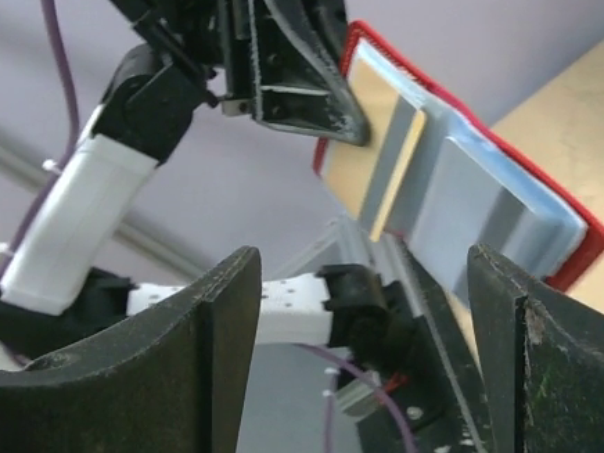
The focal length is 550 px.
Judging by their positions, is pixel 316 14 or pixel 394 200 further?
pixel 316 14

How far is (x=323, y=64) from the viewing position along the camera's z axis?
0.924ft

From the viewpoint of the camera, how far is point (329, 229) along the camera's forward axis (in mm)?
901

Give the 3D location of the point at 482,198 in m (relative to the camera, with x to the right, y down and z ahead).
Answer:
(0.074, -0.011, 0.217)

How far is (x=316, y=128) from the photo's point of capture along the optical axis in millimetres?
300

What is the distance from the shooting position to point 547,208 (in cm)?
19.5

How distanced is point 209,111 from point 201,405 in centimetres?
69.3

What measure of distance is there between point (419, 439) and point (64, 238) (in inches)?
15.91

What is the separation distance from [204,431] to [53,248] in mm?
403

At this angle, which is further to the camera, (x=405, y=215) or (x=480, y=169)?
(x=405, y=215)

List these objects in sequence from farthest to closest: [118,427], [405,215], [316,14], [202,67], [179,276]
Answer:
1. [179,276]
2. [202,67]
3. [316,14]
4. [405,215]
5. [118,427]

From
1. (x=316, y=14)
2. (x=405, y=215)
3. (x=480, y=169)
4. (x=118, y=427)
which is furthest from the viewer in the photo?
(x=316, y=14)

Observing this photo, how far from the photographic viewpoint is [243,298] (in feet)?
0.419

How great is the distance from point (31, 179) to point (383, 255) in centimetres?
48.7

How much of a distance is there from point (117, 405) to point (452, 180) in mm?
189

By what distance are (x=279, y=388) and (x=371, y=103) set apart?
60.4 centimetres

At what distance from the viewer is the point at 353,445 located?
641mm

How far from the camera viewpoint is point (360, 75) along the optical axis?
270 millimetres

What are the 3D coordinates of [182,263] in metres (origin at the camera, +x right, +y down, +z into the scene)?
(-0.186, 0.058, 0.887)

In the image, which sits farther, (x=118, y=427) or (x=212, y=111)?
(x=212, y=111)

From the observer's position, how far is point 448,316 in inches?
25.66

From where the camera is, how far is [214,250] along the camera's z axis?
0.914 metres

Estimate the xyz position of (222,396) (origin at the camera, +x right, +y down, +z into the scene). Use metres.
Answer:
(-0.015, 0.033, 0.111)
